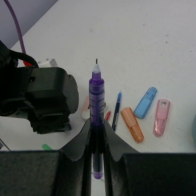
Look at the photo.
Need the closer of the orange highlighter @ (132, 124) and the purple pen @ (97, 92) to the camera.
the purple pen

How far into the scene is the surface at (169, 150), counting from the camera?
~32.1 cm

Looking at this photo, what's the depth of the surface at (102, 157)?
~13.0 cm

How much farther from the camera is the surface at (69, 28) than the surface at (149, 87)?
~22.1 cm

Under 20 cm from the camera, the surface at (157, 67)?
no

Compared with the surface at (143, 107), is the surface at (7, 20) closer to the camera?
no

How far is it from the surface at (102, 157) over to the purple pen @ (97, 92)?
~6.1 cm

